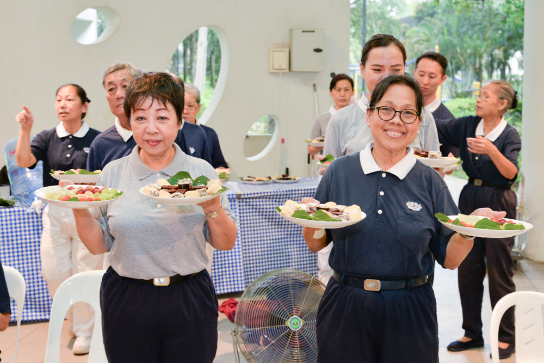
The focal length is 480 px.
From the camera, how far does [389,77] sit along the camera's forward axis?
160 cm

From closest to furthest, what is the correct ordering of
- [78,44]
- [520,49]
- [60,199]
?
[60,199] < [78,44] < [520,49]

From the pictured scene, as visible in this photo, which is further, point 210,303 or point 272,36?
point 272,36

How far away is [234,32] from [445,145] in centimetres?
308

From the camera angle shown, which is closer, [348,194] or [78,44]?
[348,194]

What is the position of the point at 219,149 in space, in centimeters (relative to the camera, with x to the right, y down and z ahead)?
(-36, -21, 325)

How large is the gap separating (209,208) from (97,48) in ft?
13.8

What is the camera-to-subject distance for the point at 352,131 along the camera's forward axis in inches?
87.1

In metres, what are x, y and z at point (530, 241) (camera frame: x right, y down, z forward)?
(2.79, 0.65, 5.15)

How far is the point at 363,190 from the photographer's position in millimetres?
1611

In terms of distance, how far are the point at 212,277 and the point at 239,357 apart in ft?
3.15

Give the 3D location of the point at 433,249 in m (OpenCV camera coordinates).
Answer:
(0.56, 0.23, 1.65)

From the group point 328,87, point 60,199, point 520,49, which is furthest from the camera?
point 520,49

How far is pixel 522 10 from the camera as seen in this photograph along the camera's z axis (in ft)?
42.9

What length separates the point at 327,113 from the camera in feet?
15.3

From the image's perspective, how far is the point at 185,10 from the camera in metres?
5.34

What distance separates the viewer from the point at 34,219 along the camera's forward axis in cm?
338

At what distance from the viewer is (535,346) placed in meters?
1.93

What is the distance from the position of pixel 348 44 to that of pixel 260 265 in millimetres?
3296

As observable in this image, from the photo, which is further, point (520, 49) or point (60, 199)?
point (520, 49)

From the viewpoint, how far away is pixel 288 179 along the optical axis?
4383mm

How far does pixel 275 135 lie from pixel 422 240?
4482 mm

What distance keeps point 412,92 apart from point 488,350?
2.36 m
